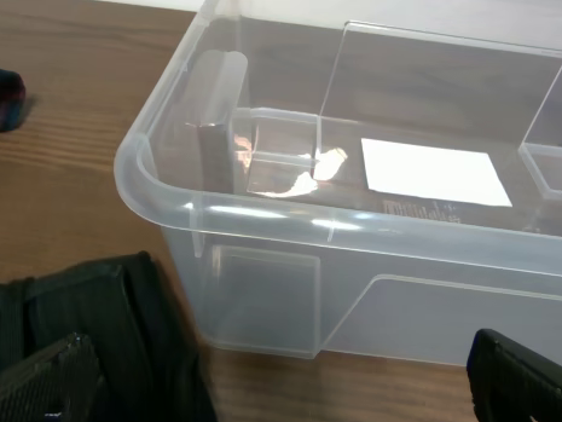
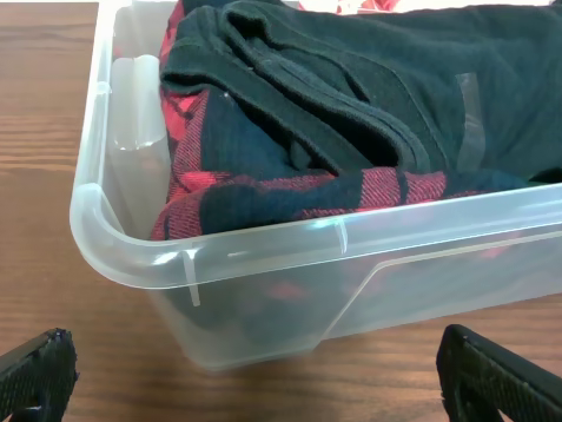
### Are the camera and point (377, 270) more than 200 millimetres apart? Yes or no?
No.

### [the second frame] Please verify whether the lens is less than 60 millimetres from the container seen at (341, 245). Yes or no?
No.

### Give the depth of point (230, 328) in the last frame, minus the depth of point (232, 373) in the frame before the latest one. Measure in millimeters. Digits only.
-56

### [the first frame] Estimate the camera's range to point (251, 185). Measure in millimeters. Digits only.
318

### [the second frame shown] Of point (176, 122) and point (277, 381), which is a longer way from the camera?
point (277, 381)

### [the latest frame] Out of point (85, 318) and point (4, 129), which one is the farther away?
point (4, 129)

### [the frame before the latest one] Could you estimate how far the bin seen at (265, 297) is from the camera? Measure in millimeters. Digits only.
179

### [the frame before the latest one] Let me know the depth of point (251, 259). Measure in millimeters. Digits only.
155

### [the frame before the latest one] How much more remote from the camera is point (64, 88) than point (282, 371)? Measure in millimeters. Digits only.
167

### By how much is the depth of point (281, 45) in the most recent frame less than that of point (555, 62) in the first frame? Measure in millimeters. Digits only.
166

